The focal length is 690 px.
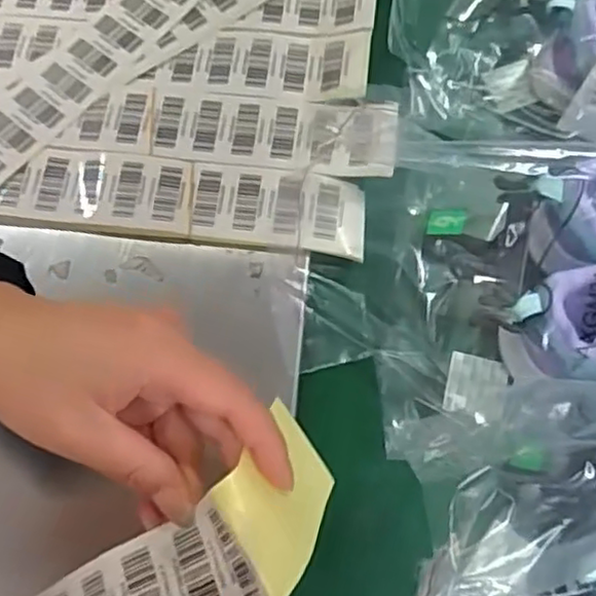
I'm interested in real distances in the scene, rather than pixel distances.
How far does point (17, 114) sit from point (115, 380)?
26.9cm

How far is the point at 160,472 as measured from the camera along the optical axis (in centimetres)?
28.2

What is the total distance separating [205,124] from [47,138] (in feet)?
0.339

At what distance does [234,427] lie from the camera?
280 mm

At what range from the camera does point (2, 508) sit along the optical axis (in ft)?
1.748

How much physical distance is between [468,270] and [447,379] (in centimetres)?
6.8

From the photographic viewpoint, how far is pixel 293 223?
42.8 cm

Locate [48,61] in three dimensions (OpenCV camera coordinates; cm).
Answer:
(-17.1, -16.2, 46.9)

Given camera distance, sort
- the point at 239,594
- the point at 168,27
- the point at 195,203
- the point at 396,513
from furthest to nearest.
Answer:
the point at 168,27 → the point at 195,203 → the point at 396,513 → the point at 239,594

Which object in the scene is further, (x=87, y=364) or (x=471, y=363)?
(x=471, y=363)

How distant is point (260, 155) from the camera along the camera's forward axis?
1.456 feet

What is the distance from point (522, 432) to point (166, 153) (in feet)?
0.906

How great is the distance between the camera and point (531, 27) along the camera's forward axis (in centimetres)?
49.8

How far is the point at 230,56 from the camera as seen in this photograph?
1.542 ft

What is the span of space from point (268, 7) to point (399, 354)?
259mm

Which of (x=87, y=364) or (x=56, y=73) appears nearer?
(x=87, y=364)

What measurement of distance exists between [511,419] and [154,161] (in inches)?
10.63

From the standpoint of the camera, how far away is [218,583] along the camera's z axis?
0.274 m

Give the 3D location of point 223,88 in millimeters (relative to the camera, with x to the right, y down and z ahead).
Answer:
(-50, -140, 461)

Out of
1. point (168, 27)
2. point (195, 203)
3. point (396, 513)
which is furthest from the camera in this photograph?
point (168, 27)

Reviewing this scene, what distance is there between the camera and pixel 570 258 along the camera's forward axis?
0.409m

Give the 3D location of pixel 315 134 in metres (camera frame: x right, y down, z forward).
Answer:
(0.012, -0.107, 0.449)
